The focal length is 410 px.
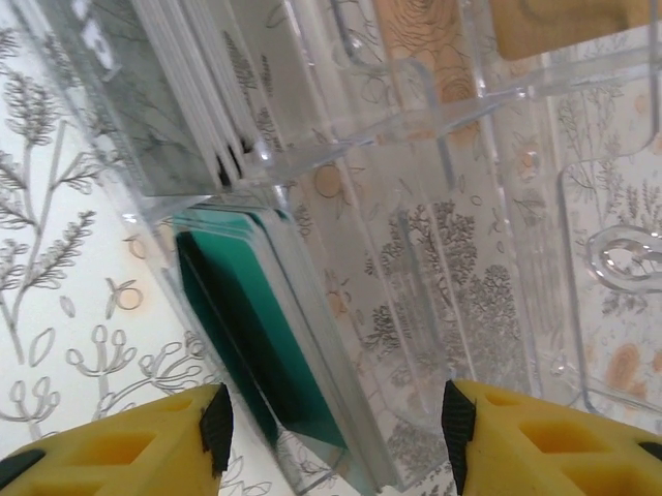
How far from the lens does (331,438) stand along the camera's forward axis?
10.9 cm

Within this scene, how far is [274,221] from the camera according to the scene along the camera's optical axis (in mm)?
80

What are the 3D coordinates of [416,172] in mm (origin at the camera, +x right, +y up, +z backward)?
(33, 31, -163)

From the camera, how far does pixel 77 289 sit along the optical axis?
4.50 inches

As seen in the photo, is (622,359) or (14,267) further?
(622,359)

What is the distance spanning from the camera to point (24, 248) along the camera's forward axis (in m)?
0.107

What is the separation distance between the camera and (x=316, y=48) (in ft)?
0.438

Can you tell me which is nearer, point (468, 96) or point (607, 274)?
point (468, 96)

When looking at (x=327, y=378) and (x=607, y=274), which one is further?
(x=607, y=274)

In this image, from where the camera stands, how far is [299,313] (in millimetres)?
87

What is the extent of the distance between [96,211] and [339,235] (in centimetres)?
7.9

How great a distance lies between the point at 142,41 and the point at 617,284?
0.293 m

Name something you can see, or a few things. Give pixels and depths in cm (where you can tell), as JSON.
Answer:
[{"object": "clear plastic box", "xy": [456, 248]}, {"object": "teal card", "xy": [259, 331], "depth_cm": 10.4}]

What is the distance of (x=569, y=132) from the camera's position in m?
0.204

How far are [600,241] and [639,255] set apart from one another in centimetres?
5.1

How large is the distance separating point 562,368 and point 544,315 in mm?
46

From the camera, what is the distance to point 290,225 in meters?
0.081

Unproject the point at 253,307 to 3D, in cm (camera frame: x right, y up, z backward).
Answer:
(-1.9, -1.4, -9.6)
